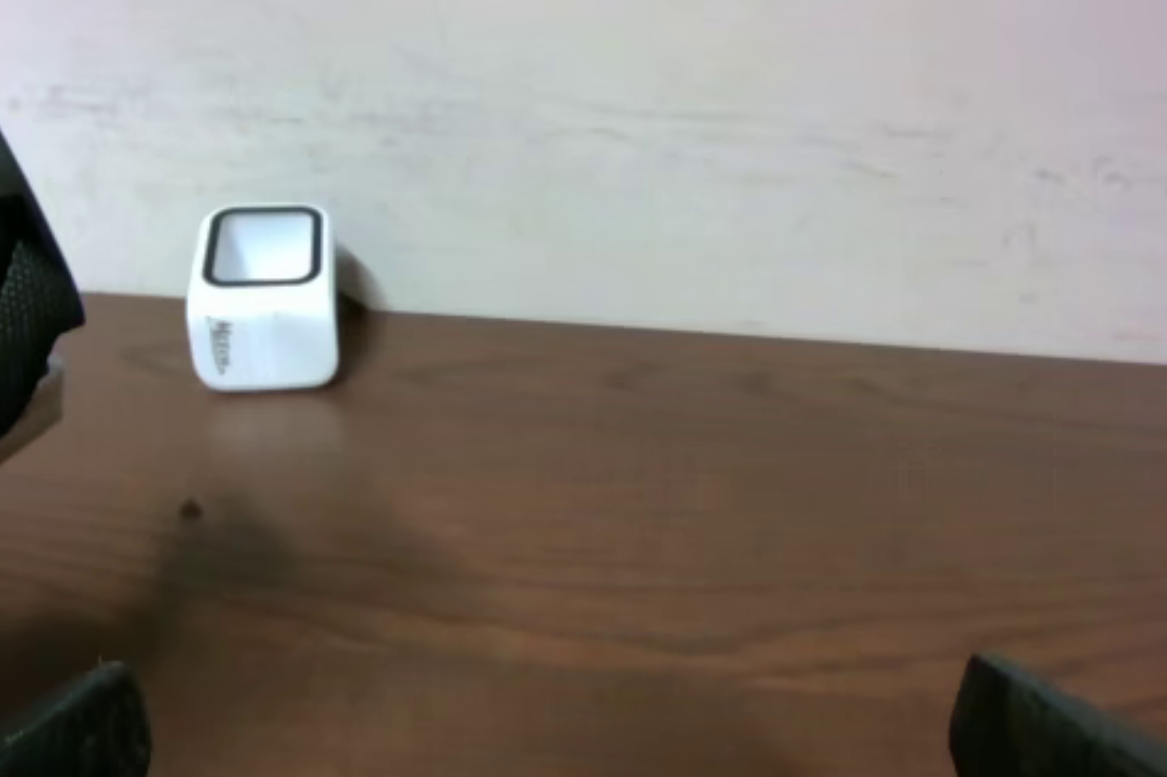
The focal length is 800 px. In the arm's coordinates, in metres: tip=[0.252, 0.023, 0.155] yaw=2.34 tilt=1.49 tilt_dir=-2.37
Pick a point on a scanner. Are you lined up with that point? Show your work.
Scanner: at (267, 294)
Spot straight below the gripper: below the image
Gap right in the image ≈ -0.165 m
Gap up in the image ≈ 0.393 m
Image right, in the arm's axes = (cos(yaw), sin(yaw)) = (cos(2.34), sin(2.34)) = (-0.696, 0.718)
Image up, in the arm's axes = (-sin(yaw), cos(yaw)) = (-0.718, -0.696)
Move = gap right × image right + gap up × image up = -0.165 × (-0.696, 0.718) + 0.393 × (-0.718, -0.696) = (-0.167, -0.392) m
New position = tip + move = (0.252, 0.023) + (-0.167, -0.392) = (0.085, -0.369) m
Length of the move = √((-0.167)² + (-0.392)²) = 0.426 m
Lined up (within 0.02 m)? 0.426 ≥ 0.02, so no
